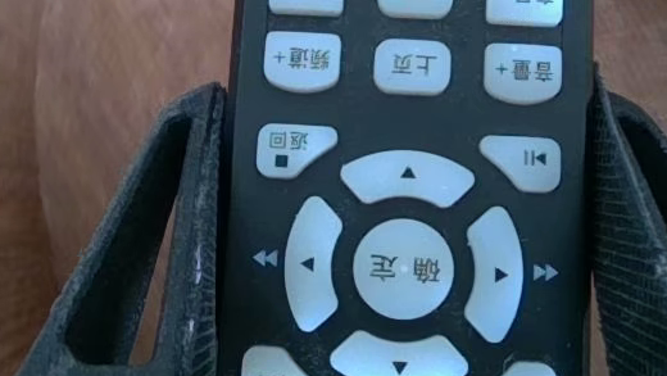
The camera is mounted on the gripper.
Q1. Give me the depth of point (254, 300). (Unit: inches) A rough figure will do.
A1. 4

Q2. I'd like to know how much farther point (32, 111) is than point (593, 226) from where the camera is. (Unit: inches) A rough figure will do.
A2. 6

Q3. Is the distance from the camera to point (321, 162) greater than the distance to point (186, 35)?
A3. no

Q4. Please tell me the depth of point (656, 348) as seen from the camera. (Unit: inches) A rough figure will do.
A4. 3

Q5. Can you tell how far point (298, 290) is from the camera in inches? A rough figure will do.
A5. 4

